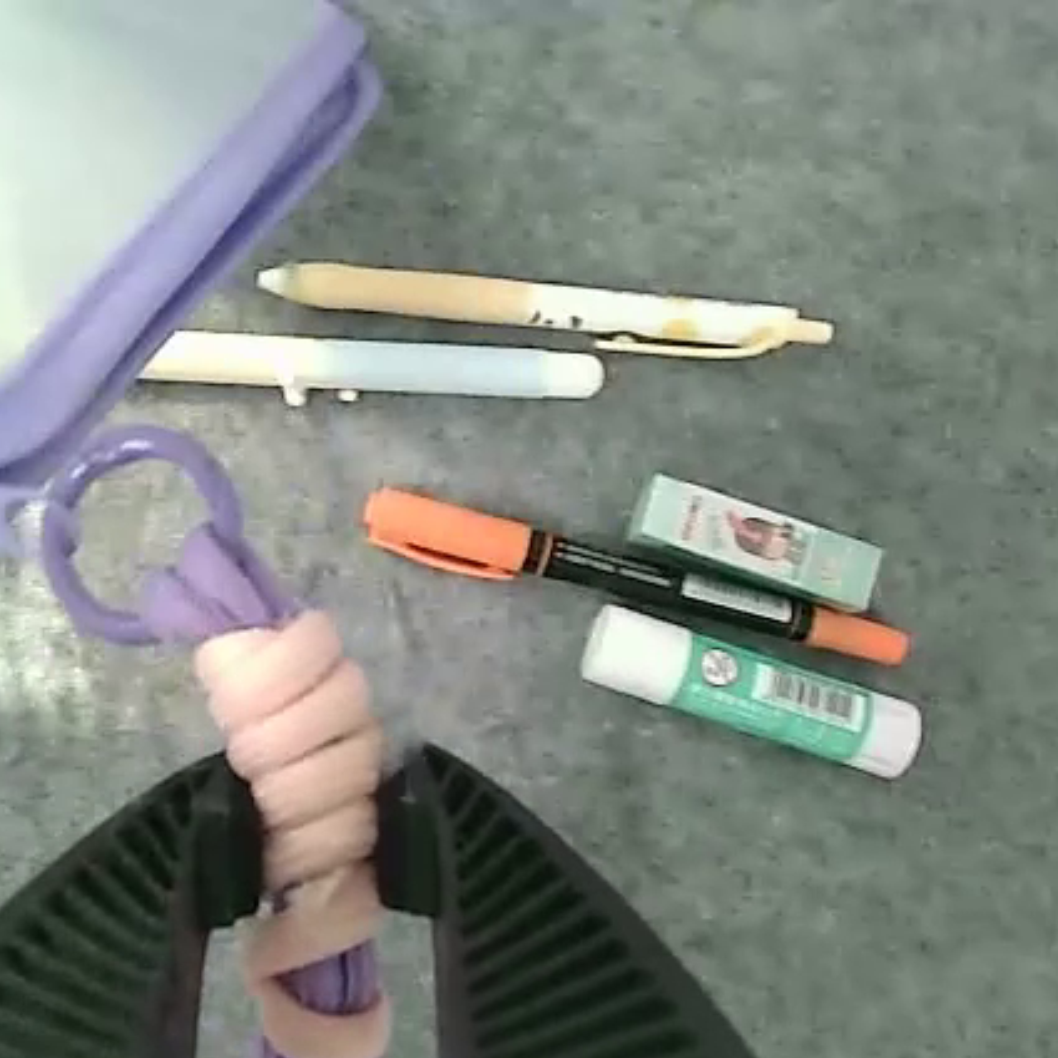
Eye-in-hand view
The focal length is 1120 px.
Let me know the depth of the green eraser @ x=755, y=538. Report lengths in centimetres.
~27.0 cm

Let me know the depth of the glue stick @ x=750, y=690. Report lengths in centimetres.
~26.8 cm

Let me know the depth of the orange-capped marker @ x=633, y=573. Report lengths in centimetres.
~27.6 cm

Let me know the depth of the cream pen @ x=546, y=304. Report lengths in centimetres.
~28.1 cm

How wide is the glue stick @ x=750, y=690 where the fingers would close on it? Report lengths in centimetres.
~1.9 cm

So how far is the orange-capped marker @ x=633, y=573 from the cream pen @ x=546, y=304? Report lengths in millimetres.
~71 mm

